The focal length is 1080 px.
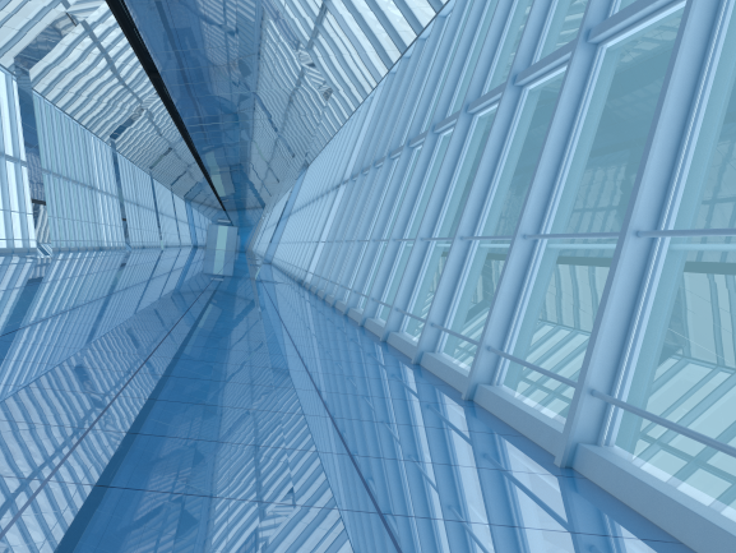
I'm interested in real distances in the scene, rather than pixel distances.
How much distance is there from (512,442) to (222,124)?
25.5 meters

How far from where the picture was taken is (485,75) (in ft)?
36.2

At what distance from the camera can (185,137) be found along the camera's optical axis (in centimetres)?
3439

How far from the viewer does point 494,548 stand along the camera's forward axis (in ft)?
11.4

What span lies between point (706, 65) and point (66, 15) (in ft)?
42.3

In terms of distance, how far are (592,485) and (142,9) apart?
11209 millimetres

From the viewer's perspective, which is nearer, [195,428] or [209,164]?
[195,428]

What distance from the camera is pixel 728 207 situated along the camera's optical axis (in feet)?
101

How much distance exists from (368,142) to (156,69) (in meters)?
4.89

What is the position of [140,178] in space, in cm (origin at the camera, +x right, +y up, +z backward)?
(-1274, 515, -6248)

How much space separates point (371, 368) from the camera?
825cm

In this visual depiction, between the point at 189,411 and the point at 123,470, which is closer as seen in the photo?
the point at 123,470

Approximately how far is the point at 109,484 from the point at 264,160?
42194 millimetres

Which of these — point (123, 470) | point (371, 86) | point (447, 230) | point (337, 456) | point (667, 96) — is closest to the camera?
point (123, 470)

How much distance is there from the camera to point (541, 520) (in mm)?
3928

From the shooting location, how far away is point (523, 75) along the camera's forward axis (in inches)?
344

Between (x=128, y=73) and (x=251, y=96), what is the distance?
4210 mm

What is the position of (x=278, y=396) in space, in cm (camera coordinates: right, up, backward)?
(-47, -58, -619)

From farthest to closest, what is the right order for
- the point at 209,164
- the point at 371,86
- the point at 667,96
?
1. the point at 209,164
2. the point at 371,86
3. the point at 667,96

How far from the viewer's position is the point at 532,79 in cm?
867

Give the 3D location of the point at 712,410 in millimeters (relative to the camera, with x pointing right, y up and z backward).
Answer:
(8421, -2956, -30047)

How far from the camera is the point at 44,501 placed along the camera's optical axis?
11.1ft

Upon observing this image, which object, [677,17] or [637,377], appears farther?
[677,17]
